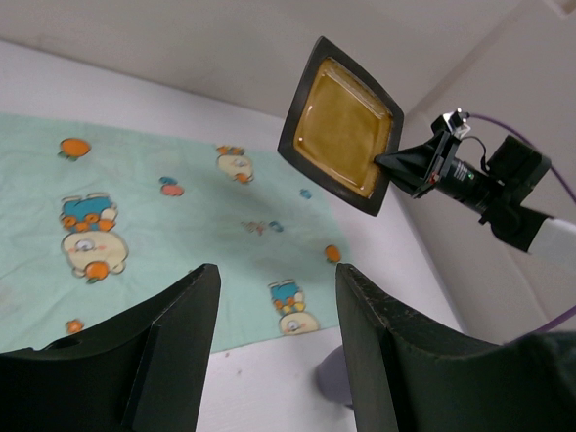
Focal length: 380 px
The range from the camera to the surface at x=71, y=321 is 399 millimeters.
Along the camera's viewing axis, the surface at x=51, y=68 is 569 millimeters out.
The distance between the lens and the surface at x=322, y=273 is 662 millimeters.
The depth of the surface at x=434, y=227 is 951 millimeters.
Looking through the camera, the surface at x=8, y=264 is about 395 millimeters away.
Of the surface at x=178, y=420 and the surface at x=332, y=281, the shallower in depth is the surface at x=178, y=420.
